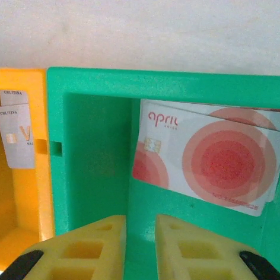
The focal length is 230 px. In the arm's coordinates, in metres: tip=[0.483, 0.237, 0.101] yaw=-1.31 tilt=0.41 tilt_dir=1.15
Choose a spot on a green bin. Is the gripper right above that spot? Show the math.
Green bin: at (98, 149)
Going straight down, the gripper lands at: (172, 172)
Offset right in the picture ≈ -0.036 m
Offset up in the picture ≈ 0.022 m
Picture right, in the arm's axes = (cos(yaw), sin(yaw)) = (cos(-1.31), sin(-1.31)) = (0.258, -0.966)
Picture up, in the arm's axes = (-sin(yaw), cos(yaw)) = (0.966, 0.258)
Move = offset right * picture right + offset up * picture up = -0.036 * (0.258, -0.966) + 0.022 * (0.966, 0.258) = (0.012, 0.040) m
New position = tip + move = (0.483, 0.237) + (0.012, 0.040) = (0.495, 0.277) m
Distance to move = sqrt(0.012^2 + 0.040^2) = 0.042 m
Lined up (within 0.02 m)? 0.042 >= 0.02, so no
